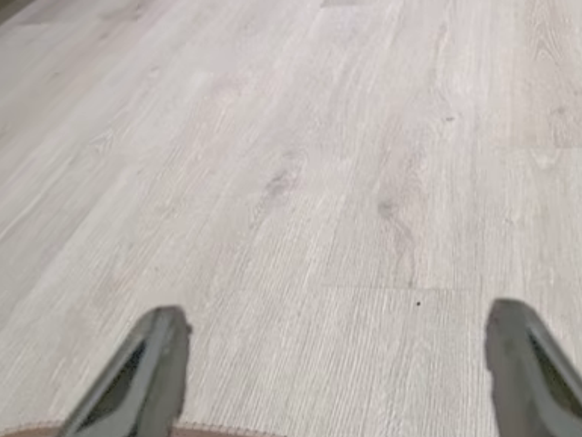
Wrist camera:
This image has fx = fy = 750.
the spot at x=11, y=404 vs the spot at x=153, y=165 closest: The spot at x=11, y=404.
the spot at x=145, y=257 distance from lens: 1.0 m.
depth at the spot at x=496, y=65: 1.3 m.
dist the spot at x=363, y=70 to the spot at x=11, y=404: 0.9 m.
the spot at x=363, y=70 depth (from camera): 1.4 m.
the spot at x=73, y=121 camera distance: 1.4 m.
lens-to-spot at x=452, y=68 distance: 1.3 m.
